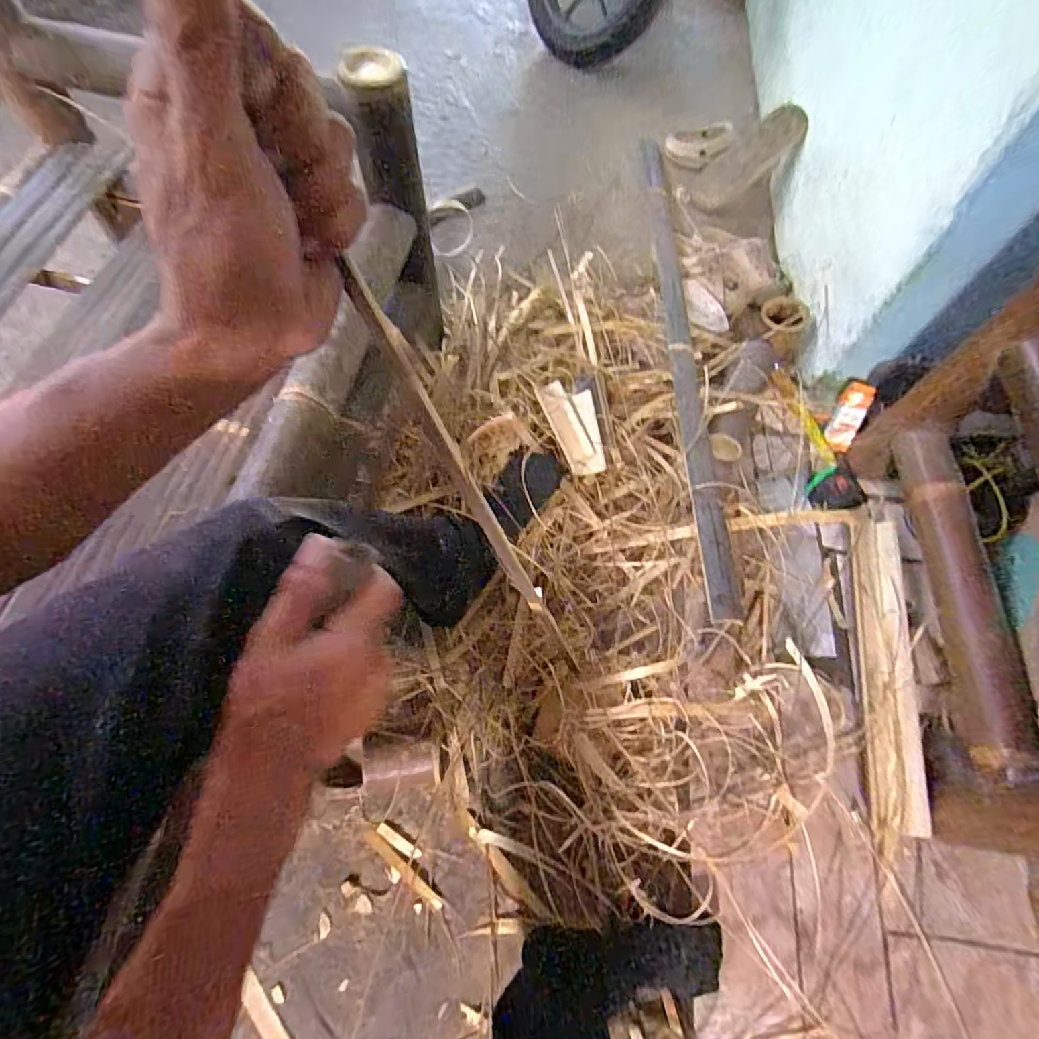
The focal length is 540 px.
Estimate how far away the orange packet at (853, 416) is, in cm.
92.9
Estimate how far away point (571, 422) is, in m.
0.87
